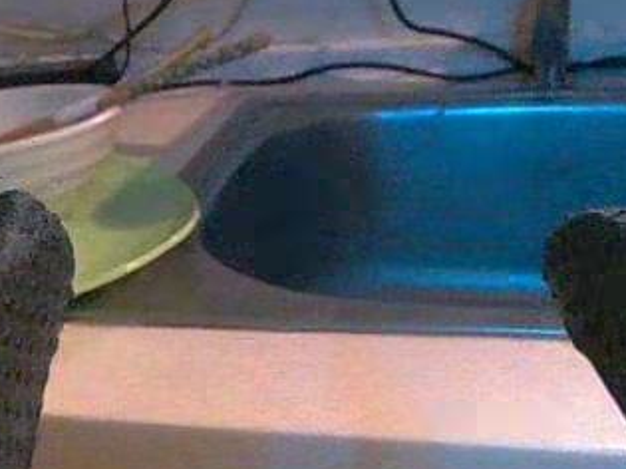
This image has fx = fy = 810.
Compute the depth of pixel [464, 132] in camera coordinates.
65.2 centimetres
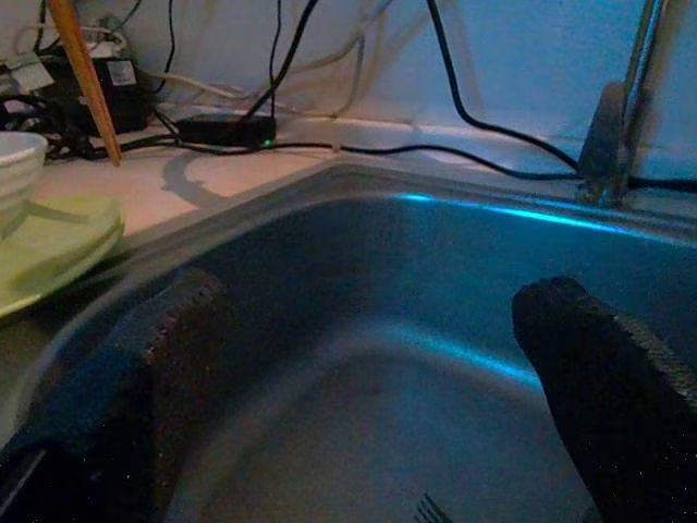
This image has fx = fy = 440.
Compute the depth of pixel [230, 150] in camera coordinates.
53.3 centimetres
